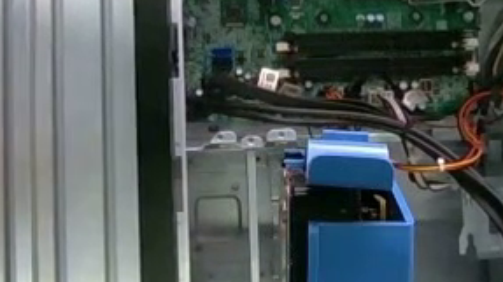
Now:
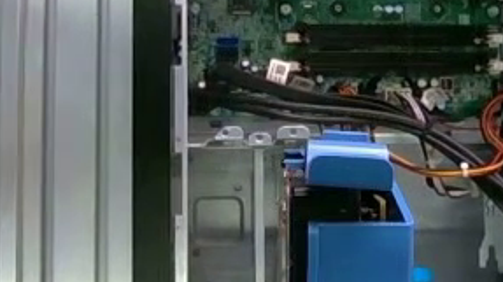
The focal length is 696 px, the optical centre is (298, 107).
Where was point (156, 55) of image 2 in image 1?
[157, 66]
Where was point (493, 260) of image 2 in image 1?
[472, 247]
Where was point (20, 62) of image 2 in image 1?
[30, 76]
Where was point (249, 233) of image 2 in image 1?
[246, 228]
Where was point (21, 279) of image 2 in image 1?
[37, 275]
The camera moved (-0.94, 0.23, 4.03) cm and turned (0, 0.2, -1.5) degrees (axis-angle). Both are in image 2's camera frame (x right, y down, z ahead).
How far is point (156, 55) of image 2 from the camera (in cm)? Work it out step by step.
In image 1: (157, 66)
Lens distortion: small
Without the rotation = (157, 66) rotated by (0, -0.2, 1.5) degrees = (156, 62)
Disparity in y = 62 - 55 = 7 px, too small to triangulate
Depth by eye ~ 35.0 cm
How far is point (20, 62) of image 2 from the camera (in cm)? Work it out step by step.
In image 1: (30, 76)
Lens distortion: small
Without the rotation = (30, 76) rotated by (0, -0.2, 1.5) degrees = (28, 69)
Disparity in x = 28 - 20 = 8 px, too small to triangulate
Depth by eye ~ 51.9 cm
